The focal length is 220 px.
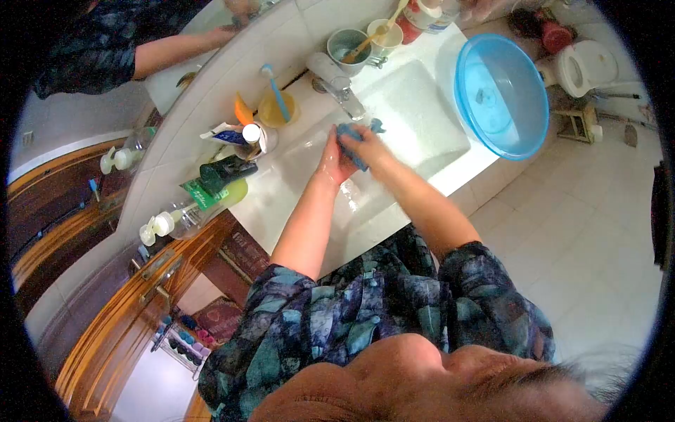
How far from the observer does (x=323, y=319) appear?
0.24 meters

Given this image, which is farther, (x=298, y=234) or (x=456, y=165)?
(x=456, y=165)

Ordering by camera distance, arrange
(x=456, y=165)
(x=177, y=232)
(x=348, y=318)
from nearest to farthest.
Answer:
(x=348, y=318)
(x=177, y=232)
(x=456, y=165)

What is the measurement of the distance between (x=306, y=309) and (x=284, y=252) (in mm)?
119

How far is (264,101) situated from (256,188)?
229 mm

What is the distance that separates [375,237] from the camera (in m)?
0.57

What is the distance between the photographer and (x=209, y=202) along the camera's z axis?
0.35m

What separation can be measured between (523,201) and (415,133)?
58.90 inches

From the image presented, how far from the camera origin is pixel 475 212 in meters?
1.40

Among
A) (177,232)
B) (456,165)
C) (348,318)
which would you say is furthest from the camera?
(456,165)

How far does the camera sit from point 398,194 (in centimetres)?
38.4

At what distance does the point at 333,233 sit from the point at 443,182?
0.33m

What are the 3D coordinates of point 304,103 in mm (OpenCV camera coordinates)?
(-81, -256, 447)

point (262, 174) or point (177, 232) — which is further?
point (262, 174)

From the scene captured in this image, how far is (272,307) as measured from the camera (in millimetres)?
260

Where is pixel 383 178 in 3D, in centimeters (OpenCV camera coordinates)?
(7.9, -6.8, 38.4)

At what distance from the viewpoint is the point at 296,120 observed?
0.47m

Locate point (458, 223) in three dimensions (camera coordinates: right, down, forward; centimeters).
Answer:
(20.6, 1.3, 33.4)

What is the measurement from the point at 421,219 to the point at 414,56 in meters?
0.40

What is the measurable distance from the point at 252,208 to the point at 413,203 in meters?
0.41

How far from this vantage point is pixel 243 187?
1.710 feet

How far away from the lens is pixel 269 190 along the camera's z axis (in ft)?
1.76

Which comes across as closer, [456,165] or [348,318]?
[348,318]
